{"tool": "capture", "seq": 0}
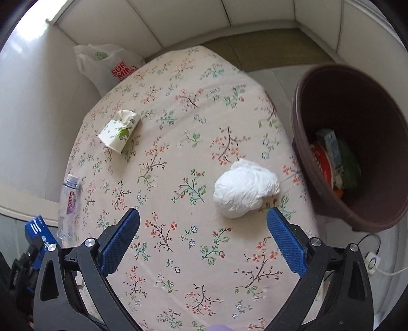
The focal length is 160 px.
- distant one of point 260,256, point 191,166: Point 191,166
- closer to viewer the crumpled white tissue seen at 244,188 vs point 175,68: The crumpled white tissue seen at 244,188
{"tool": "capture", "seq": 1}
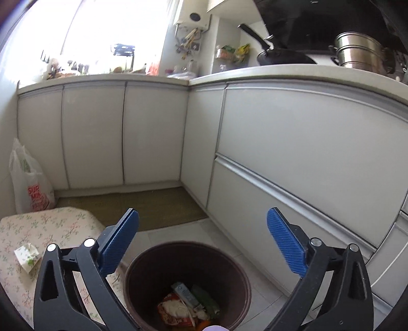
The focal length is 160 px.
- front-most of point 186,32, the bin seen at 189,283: The bin seen at 189,283
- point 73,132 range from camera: 65.7 centimetres
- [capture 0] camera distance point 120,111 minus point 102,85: -35.7 centimetres
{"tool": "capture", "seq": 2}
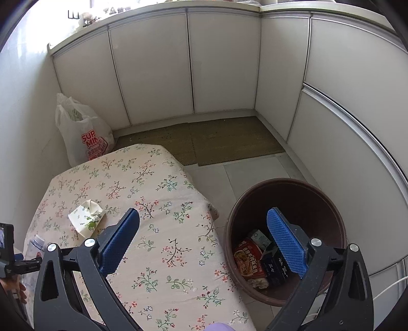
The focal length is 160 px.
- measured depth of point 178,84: 77.5 centimetres
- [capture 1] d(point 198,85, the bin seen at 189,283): 94.1 centimetres
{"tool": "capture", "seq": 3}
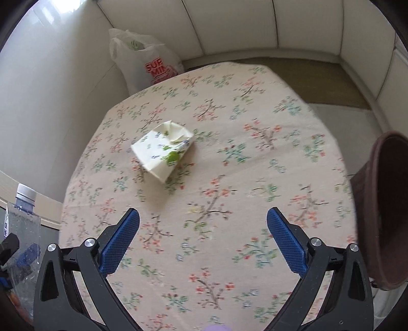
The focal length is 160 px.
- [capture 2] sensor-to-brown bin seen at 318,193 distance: 27.7 centimetres
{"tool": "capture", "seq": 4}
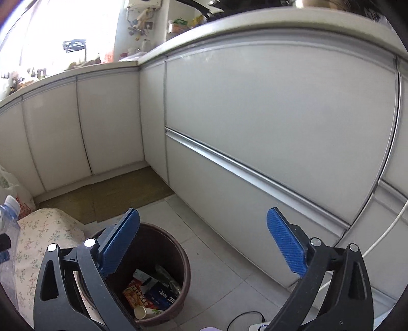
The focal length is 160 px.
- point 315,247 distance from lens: 5.8 centimetres
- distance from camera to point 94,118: 73.9 centimetres
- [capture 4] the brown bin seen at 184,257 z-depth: 28.3 centimetres
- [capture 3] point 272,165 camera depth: 18.9 centimetres
